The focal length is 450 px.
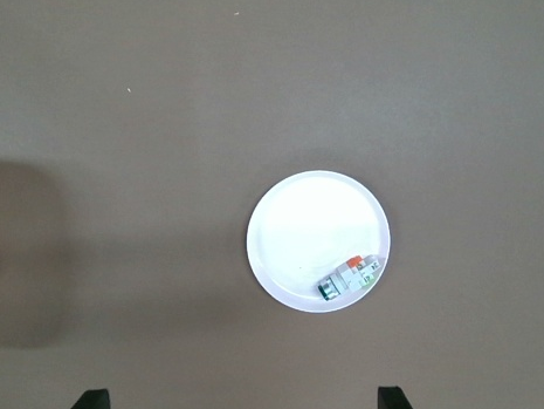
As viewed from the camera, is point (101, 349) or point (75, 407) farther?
point (101, 349)

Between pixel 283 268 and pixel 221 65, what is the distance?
274mm

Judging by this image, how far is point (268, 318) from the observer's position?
1.989ft

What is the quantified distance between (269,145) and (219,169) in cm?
7.2

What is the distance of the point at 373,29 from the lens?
577 mm

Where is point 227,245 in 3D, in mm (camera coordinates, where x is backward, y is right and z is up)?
(-601, -59, -55)

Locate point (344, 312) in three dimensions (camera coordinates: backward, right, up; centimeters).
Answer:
(-60.3, 9.8, -14.5)

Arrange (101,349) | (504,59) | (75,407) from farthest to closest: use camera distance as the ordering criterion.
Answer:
(101,349) > (504,59) > (75,407)

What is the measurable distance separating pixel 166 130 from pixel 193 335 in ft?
0.906

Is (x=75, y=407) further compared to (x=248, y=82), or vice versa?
(x=248, y=82)

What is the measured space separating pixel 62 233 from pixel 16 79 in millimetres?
207

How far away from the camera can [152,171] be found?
1.956 feet

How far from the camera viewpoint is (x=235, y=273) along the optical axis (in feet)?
1.978

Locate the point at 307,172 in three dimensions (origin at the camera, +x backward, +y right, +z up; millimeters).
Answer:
(-577, 44, 39)

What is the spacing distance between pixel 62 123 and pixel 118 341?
0.300m

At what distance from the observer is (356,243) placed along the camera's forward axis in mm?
594

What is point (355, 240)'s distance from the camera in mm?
593

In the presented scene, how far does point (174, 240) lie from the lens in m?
0.602

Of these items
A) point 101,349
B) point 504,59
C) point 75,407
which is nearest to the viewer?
point 75,407

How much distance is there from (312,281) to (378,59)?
11.68 inches

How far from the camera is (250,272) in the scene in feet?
1.977

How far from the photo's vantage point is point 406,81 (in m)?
0.580
